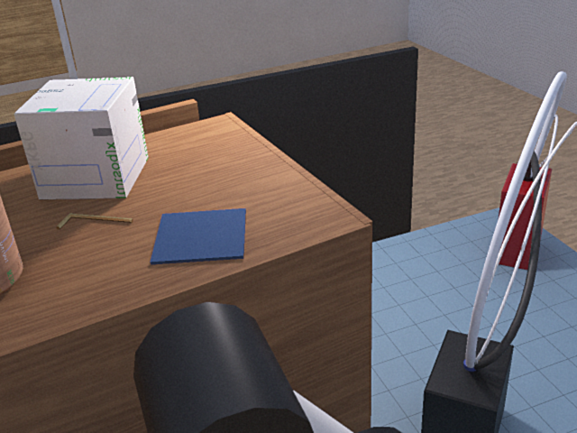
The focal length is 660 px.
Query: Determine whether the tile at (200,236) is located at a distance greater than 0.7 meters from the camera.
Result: no
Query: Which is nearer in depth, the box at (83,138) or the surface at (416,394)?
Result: the box at (83,138)
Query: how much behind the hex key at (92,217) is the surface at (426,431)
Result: roughly 0.133 meters
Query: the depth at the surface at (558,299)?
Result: roughly 0.972 meters
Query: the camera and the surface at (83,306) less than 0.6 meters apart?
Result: yes
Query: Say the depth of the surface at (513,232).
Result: roughly 1.010 meters
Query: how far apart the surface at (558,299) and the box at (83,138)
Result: roughly 0.715 meters
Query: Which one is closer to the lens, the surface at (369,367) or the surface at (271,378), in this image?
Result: the surface at (271,378)
